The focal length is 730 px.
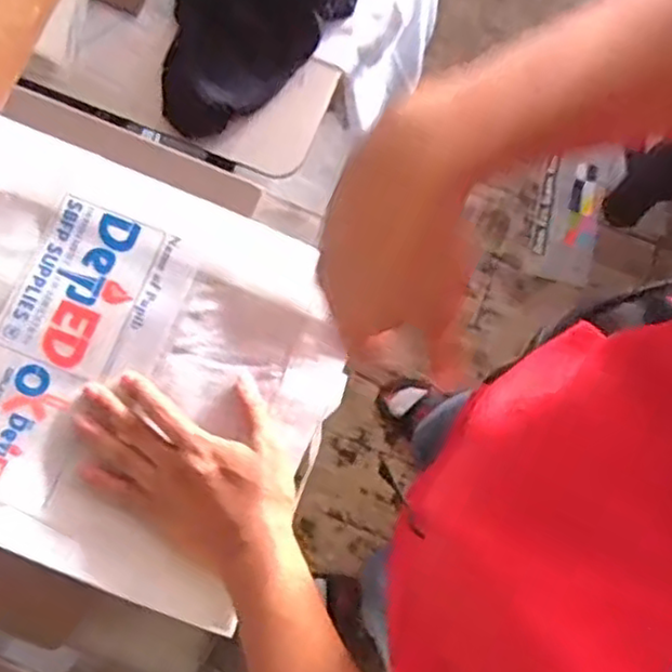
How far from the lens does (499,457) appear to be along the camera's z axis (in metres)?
0.357

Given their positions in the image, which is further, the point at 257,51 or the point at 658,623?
the point at 257,51

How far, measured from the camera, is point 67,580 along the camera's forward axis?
1.697 ft

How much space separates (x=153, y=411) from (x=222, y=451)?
5.9 centimetres

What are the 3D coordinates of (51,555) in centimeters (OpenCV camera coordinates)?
(-20.4, 15.7, 51.8)

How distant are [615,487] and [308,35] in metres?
0.599

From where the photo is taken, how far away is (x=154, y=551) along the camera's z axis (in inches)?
20.68

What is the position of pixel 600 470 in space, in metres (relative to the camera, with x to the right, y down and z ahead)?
(0.100, 0.051, 0.278)

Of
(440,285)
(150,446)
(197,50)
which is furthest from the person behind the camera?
(197,50)

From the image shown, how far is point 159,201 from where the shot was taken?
1.877 feet

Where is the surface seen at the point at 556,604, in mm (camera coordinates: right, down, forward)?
(78, 95, 260)

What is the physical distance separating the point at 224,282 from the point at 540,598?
0.363m

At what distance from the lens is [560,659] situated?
24.6 centimetres

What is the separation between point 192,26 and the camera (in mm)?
714

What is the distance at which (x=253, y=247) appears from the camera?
1.870 ft

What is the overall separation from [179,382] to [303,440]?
0.105 m

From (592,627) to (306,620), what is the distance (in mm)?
236

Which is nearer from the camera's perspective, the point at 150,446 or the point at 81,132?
the point at 150,446

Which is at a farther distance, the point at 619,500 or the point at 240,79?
the point at 240,79

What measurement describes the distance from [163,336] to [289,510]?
16.4cm

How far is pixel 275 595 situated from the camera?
1.461ft

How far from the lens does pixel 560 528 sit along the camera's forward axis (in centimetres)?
28.1

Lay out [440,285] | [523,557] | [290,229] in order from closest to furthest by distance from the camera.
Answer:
1. [523,557]
2. [440,285]
3. [290,229]
